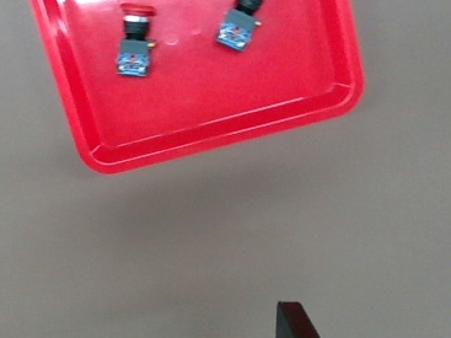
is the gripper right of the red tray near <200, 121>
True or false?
false
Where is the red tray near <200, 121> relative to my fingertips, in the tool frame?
0.049 m to the right, 0.040 m up, 0.408 m forward
